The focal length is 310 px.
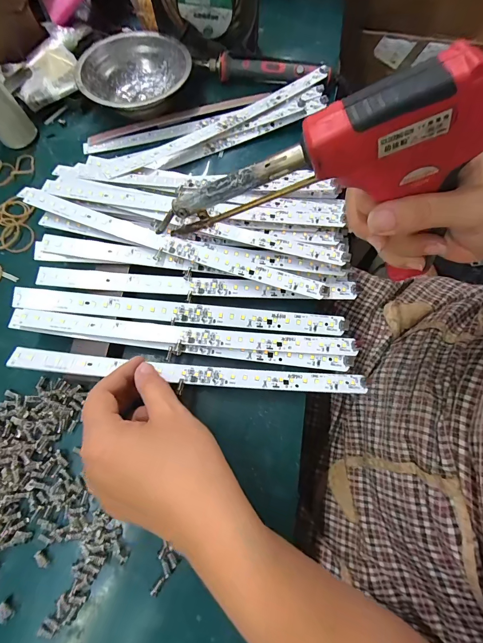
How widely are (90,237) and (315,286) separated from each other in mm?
211

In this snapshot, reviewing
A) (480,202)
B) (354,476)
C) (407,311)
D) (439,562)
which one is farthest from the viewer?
(407,311)

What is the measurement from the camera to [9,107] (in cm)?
33.5

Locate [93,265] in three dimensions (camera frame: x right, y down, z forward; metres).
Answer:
(-0.135, -0.051, 0.281)

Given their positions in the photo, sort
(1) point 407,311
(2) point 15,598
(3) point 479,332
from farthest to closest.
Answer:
(1) point 407,311
(3) point 479,332
(2) point 15,598

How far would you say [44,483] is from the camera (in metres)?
0.24

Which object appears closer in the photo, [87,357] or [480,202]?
[480,202]

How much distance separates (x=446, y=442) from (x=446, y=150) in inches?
8.46

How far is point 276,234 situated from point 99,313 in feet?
0.57

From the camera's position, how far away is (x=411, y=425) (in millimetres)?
269

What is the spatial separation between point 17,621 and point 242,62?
22.30 inches

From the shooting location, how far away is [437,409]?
0.854 feet

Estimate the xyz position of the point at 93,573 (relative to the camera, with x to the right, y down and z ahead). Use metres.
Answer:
(-0.105, 0.179, 0.219)

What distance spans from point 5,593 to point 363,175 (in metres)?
0.36

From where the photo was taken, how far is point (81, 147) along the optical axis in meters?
0.36

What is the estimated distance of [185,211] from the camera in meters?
0.19

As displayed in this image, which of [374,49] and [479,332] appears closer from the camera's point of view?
[479,332]

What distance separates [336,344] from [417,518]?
6.38 inches

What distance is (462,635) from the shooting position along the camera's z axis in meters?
0.25

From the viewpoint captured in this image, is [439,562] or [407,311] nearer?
[439,562]

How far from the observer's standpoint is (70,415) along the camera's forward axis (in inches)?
10.03

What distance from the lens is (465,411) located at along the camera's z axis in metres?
0.24

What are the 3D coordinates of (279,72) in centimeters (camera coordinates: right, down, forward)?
(4.6, -30.2, 37.3)
